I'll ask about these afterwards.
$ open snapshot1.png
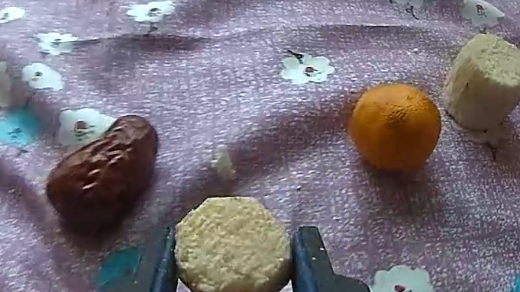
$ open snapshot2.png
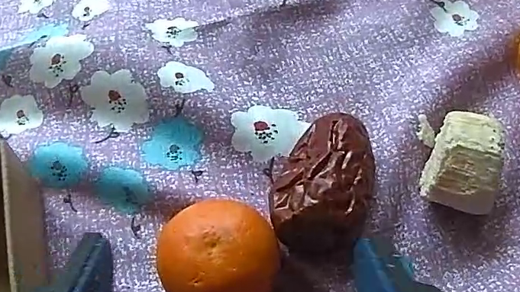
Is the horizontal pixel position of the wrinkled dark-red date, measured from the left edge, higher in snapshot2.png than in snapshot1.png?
yes
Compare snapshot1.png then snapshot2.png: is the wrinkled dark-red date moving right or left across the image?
right
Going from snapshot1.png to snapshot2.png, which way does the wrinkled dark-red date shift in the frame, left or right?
right
